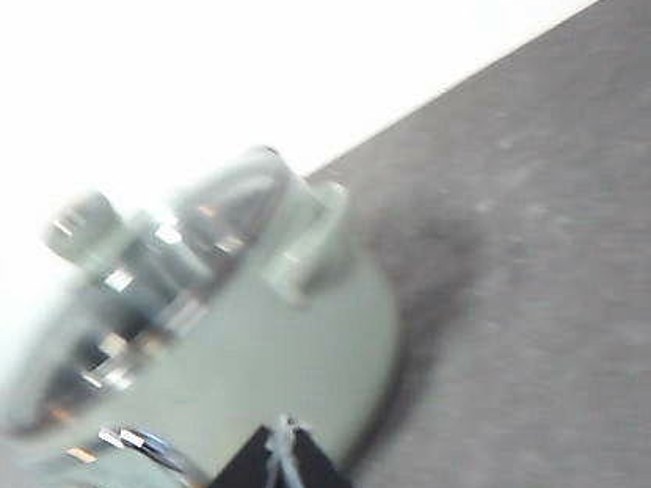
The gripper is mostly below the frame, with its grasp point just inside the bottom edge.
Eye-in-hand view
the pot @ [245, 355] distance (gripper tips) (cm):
23.1
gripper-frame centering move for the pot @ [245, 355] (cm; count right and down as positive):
-2.1, 7.9
